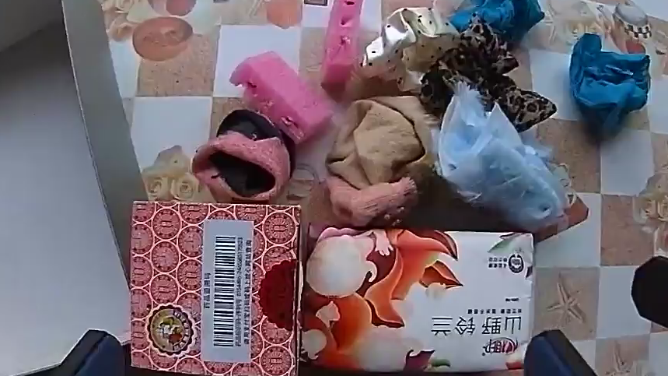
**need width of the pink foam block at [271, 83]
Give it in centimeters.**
Roughly 3.8 centimeters.

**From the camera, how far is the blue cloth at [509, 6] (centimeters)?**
Roughly 35.3 centimeters.

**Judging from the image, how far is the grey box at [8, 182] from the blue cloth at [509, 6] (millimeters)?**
Roughly 467 millimeters.

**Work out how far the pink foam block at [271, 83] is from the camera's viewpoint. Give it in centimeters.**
Roughly 34.1 centimeters.

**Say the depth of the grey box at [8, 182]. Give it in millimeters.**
Roughly 371 millimeters.

